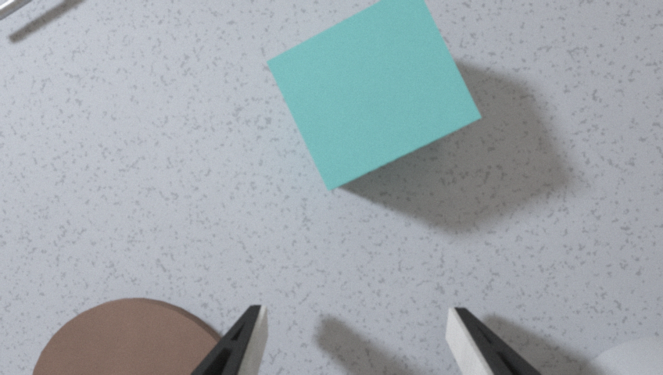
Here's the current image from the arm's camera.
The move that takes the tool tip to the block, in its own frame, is zero centimetres right, eight centimetres up and one centimetre back.
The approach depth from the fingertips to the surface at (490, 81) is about three centimetres.
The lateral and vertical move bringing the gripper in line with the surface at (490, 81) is five centimetres right and eight centimetres up.
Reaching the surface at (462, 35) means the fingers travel four centimetres right, ten centimetres up and four centimetres forward.
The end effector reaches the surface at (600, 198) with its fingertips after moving nine centimetres right, four centimetres up and two centimetres forward.
